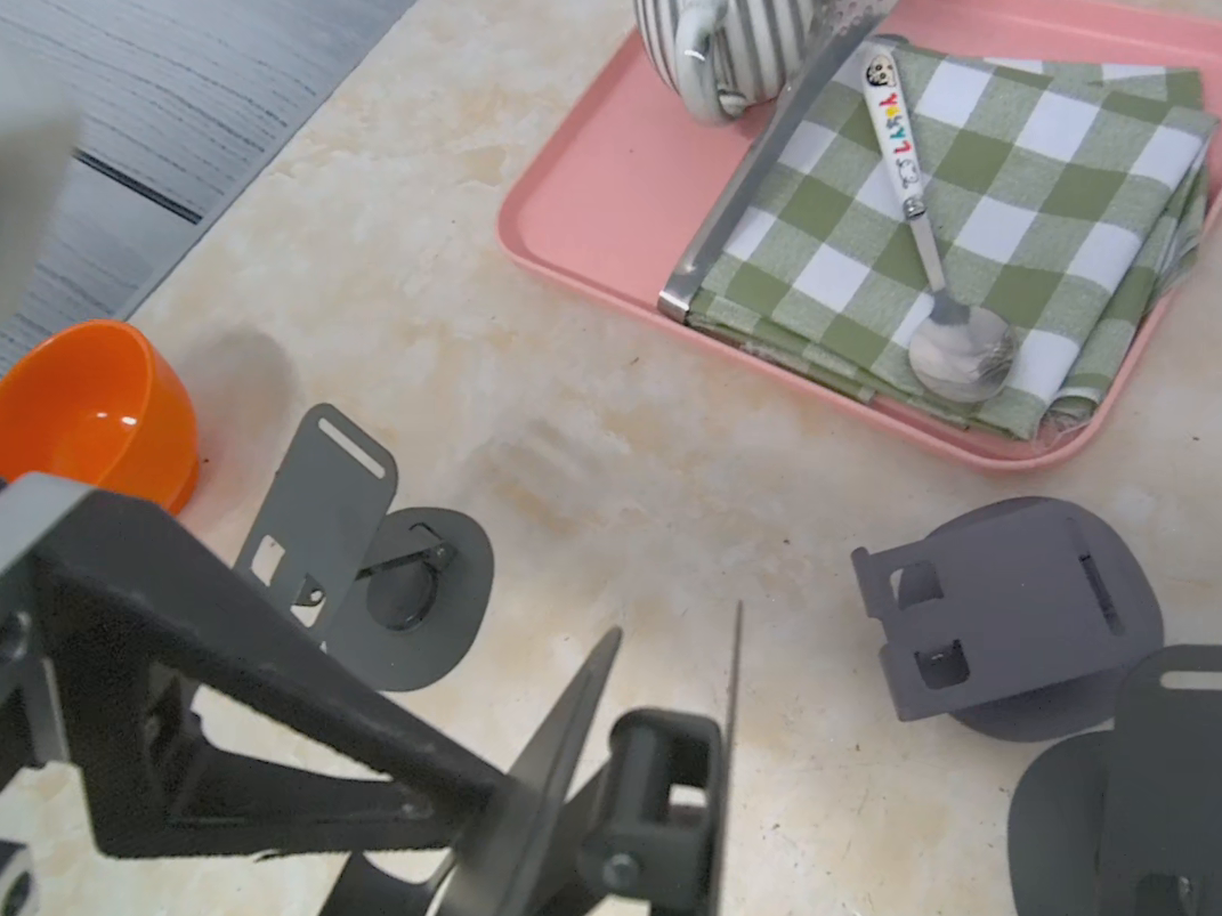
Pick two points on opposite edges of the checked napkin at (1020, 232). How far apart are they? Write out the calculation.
True size ≈ 16.8 cm
Edge pixels: (775, 167), (1178, 275)
Apparent size = √((1178 - 775)² + (275 - 167)²) = 417 px
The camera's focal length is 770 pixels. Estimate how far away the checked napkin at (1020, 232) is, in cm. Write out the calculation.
Distance = focal length × true size / apparent size = 770 × 16.8 / 417 = 31.0 cm
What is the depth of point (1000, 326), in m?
0.294
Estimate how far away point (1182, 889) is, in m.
0.183
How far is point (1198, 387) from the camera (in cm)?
28.6
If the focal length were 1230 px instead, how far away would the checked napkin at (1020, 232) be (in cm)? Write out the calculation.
Distance = focal length × true size / apparent size = 1230 × 16.8 / 417 = 49.6 cm
